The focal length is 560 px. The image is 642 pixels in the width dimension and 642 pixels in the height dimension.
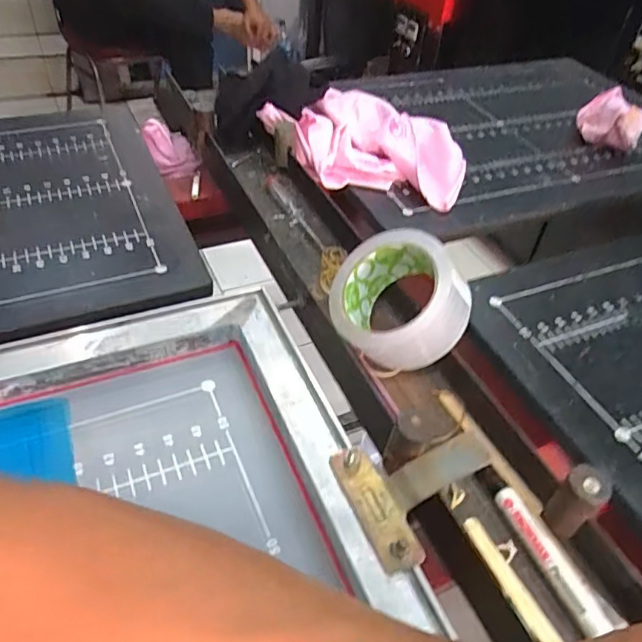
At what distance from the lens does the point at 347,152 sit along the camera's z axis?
686 millimetres

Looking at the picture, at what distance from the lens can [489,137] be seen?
2.625ft

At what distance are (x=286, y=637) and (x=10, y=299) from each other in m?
0.40

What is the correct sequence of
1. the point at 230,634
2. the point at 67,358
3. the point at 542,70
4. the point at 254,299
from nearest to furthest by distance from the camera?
the point at 230,634 → the point at 67,358 → the point at 254,299 → the point at 542,70

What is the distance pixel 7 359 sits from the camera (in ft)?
1.33

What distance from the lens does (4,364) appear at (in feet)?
1.32

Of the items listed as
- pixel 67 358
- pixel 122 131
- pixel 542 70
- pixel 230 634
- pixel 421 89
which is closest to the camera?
pixel 230 634

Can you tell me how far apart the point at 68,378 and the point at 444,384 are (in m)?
0.29

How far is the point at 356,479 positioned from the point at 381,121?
0.51 m

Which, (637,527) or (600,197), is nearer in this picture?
(637,527)

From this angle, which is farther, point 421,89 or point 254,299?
point 421,89

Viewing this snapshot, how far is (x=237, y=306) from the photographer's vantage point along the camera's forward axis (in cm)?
45.5

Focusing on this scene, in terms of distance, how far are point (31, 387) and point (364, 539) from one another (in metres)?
0.26

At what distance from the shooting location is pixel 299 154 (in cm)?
65.3

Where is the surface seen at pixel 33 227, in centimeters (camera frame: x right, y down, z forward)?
(-28.9, -9.4, 56.5)

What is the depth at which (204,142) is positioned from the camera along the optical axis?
0.69m

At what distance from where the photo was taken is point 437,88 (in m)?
0.90

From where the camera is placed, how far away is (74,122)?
73.8 centimetres

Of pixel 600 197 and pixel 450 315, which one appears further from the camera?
pixel 600 197

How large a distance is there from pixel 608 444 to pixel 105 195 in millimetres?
549

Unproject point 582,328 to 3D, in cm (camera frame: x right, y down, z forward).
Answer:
(23.9, 0.7, 51.1)

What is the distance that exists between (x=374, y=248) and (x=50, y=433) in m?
0.28

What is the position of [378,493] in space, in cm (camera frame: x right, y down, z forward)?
(3.5, 10.5, 34.2)
